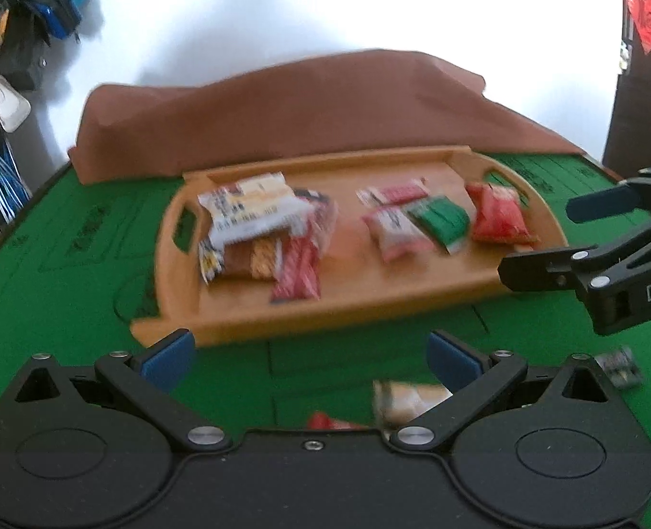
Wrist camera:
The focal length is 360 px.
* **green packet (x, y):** x=444, y=221
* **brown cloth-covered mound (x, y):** x=315, y=111
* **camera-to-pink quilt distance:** Not visible
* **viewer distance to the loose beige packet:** 7 inches
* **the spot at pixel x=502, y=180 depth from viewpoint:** 15 inches
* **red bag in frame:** Yes
